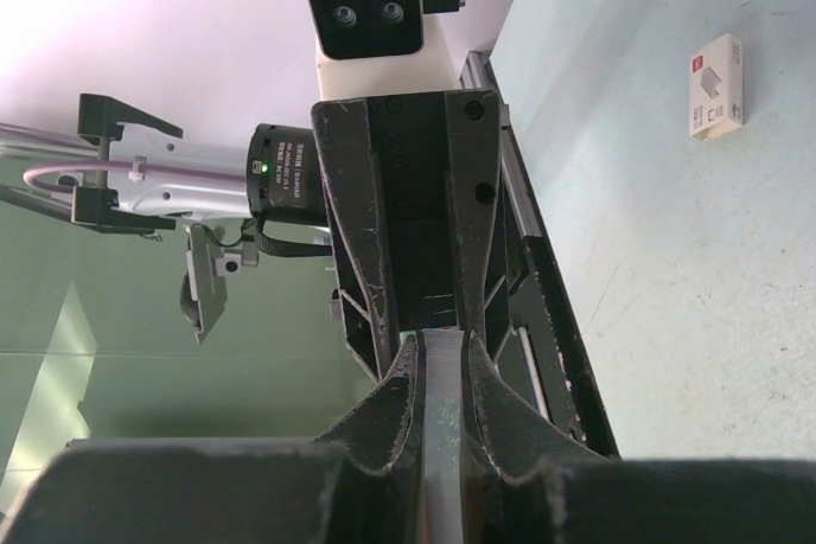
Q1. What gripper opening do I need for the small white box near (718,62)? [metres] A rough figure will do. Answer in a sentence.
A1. Edge to edge, the small white box near (718,62) spans 0.03 metres.

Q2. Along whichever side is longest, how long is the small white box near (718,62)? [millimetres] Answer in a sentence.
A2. The length of the small white box near (718,62) is about 58 millimetres.

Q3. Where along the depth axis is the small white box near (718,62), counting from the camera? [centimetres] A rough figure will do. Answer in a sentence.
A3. The distance between the lens and the small white box near (718,62) is 31 centimetres.

